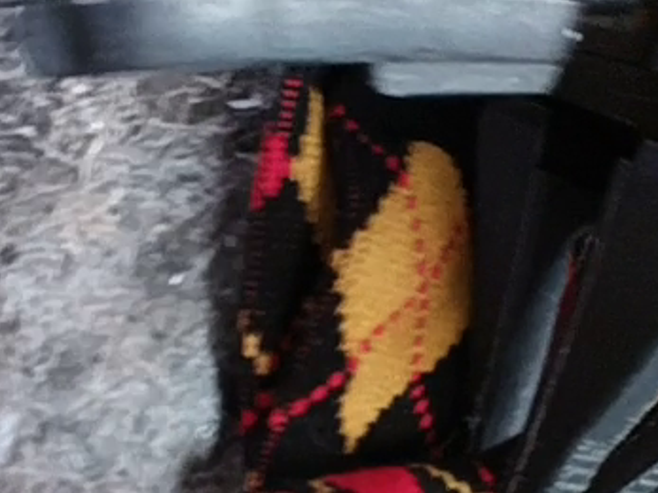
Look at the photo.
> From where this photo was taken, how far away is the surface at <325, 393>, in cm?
10.1 cm
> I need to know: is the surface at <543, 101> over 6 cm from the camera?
yes
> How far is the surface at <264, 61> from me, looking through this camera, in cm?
5.0 cm
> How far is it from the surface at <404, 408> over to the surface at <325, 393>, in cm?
1.7 cm
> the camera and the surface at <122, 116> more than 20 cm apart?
no
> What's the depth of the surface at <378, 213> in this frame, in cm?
10.3 cm
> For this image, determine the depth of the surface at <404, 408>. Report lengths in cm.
10.9 cm
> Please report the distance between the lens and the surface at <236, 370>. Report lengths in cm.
10.8 cm
